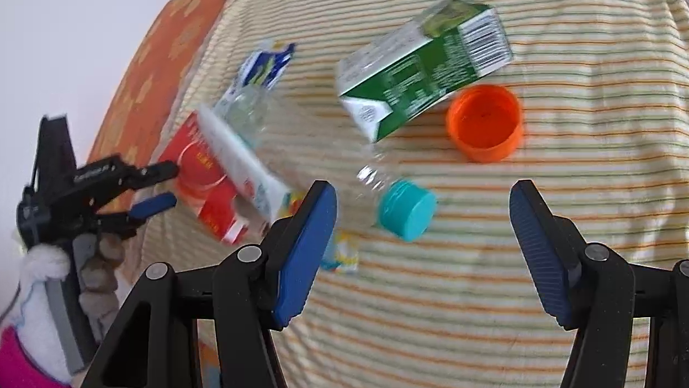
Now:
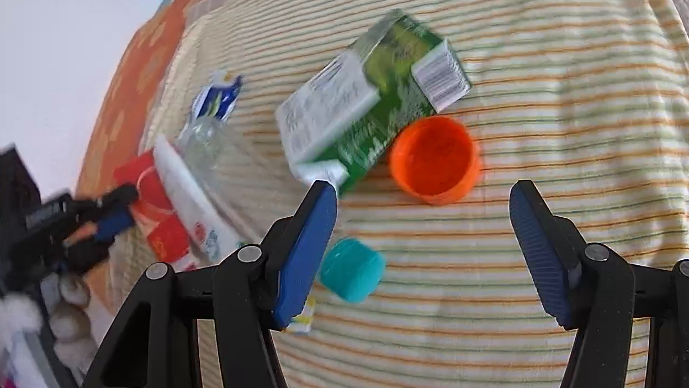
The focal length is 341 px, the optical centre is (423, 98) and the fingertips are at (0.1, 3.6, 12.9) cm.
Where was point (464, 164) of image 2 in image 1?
[510, 126]
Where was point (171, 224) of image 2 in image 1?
[220, 182]
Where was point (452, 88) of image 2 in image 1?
[495, 55]
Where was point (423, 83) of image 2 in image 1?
[470, 45]
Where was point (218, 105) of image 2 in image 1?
[269, 68]
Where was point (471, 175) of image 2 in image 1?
[515, 137]
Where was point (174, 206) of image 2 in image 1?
[221, 165]
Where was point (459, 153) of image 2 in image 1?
[506, 117]
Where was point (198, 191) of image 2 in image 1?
[245, 152]
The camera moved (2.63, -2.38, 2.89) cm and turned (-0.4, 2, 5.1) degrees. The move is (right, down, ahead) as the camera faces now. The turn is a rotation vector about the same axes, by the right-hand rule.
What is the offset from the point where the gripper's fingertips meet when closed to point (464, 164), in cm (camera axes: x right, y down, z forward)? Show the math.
Match in image 1: (510, 126)
Lens distortion: small
Without the rotation = (510, 126) rotated by (0.4, -2, -5.1) degrees = (499, 116)
Disparity in y = 116 - 164 = -48 px
Pixels from centre = 116 - 98 = 18 px
Depth = (focal length * move down - pixels from centre * move ahead) / disparity = (341 * (-2.38) - 18 * 2.89) / (-48) = (-811.58 - 52.02) / (-48) = -863.6 / (-48) = 18.0 cm
Right of the camera = (x - centre x) * depth / focal length = (464 - 423) * 18.0 / 341 = 2.2 cm
Down from the camera = (y - centre y) * depth / focal length = (164 - 98) * 18.0 / 341 = 3.5 cm
From the fingertips = (right, down, depth) - fingertips = (2.2, 3.5, 18.0) - (0.1, 3.6, 12.9) = (2.1, -0.1, 5.1) cm
Is that point where the fingertips would close? no
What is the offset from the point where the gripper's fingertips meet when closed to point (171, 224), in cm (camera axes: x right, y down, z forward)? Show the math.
Match in image 1: (220, 182)
Lens distortion: too large to triangulate
Depth: about 20.6 cm
Right of the camera: about -20.4 cm
Down from the camera: about 10.2 cm
From the fingertips = (right, down, depth) - fingertips = (-20.4, 10.2, 20.6) - (0.1, 3.6, 12.9) = (-20.5, 6.6, 7.7) cm
Is that point where the fingertips would close? no
